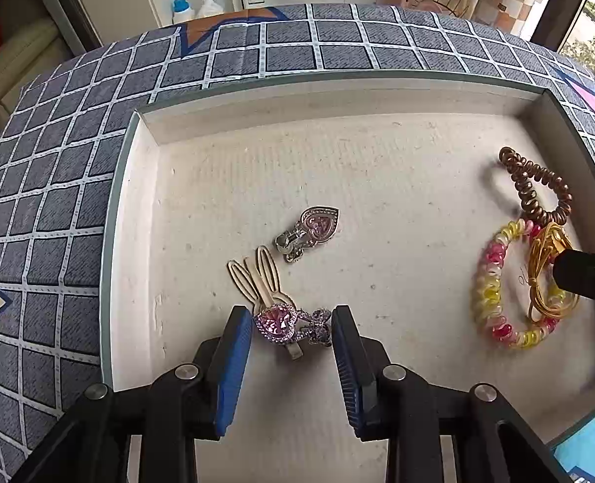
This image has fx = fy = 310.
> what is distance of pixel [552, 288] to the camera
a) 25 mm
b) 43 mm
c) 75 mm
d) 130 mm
d
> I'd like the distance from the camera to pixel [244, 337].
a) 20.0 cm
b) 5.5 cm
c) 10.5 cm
c
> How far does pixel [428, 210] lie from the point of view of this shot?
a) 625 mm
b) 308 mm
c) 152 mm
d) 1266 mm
c
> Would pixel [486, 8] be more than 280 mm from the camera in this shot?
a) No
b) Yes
b
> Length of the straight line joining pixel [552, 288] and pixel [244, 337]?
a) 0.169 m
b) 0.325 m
a
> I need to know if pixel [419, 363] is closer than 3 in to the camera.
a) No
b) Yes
a
